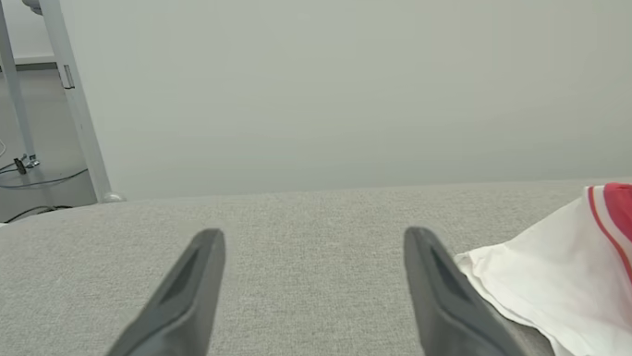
Input: Which is nearer in depth, the point at 601,52 or the point at 148,324?
Output: The point at 148,324.
Input: How far are the point at 601,52 and the point at 573,168 from each other in inches?
Output: About 7.0 inches.
Input: Depth reading at the point at 573,168 in inches?
Output: About 28.8 inches.
Input: Need depth of the point at 555,160 from the camera. Use inches.
Output: About 28.6 inches.
Input: What's the camera's distance to the point at 472,21 in inches?
Output: About 24.9 inches.
